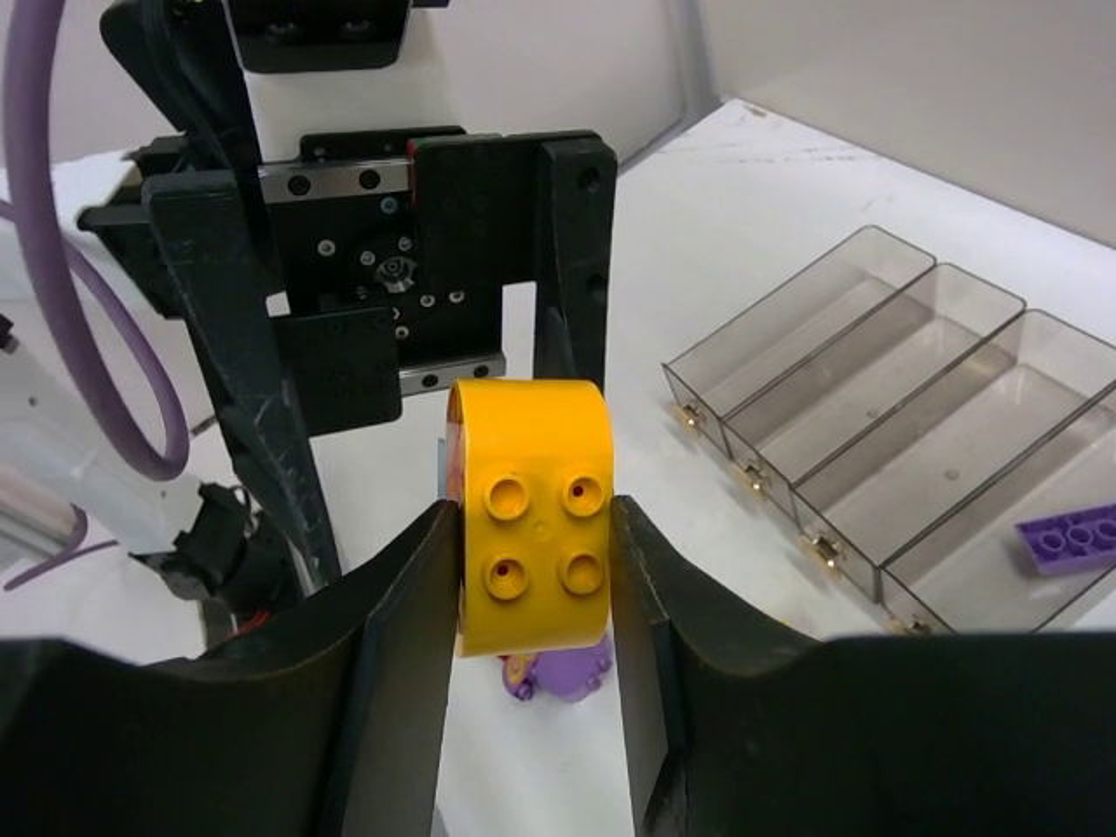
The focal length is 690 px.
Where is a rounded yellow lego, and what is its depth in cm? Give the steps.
Location: (529, 454)
Edges: (530, 381), (530, 651)
Size in the image = 651 - 381 = 270 px
Real size: about 5.7 cm
Depth = focal length * real size / size in the image = 690 * 5.7 / 270 = 14.6 cm
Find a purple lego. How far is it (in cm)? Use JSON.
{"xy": [1075, 541], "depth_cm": 43.6}
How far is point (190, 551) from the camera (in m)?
0.565
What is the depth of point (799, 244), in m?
0.695
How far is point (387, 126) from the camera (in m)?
0.200
